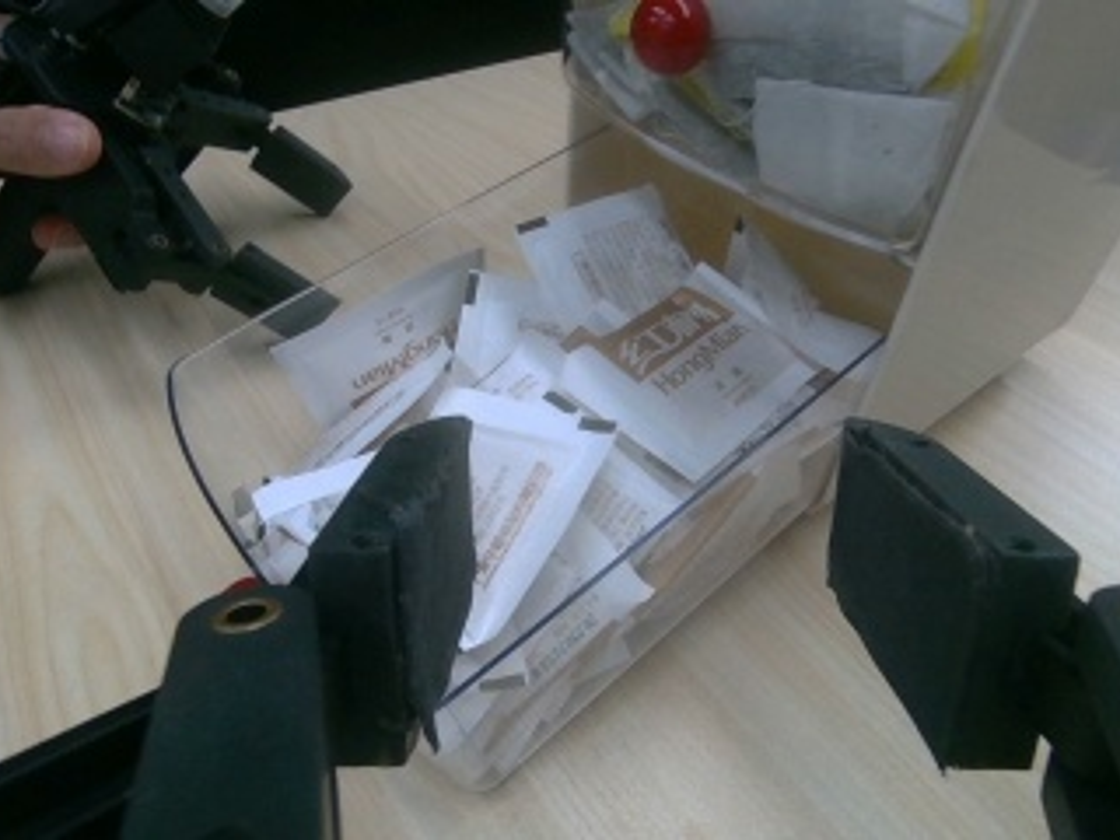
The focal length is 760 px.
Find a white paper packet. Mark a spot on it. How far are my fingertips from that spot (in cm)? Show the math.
Where the fingertips would meet: pixel (643, 464), depth ≈ 11.2 cm
White paper packet: pixel (379, 334), depth ≈ 22.4 cm
Forward = object depth - fingertip depth = 22.4 - 11.2 = 11.2 cm
Right of the fingertips ≈ -6.9 cm
Down from the fingertips ≈ -3.2 cm
Distance = sqrt(forward^2 + right^2 + down^2) = sqrt(11.2^2 + (-6.9)^2 + (-3.2)^2) = 13.5 cm
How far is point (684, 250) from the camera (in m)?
0.239
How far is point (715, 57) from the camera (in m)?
0.166
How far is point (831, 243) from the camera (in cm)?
20.6
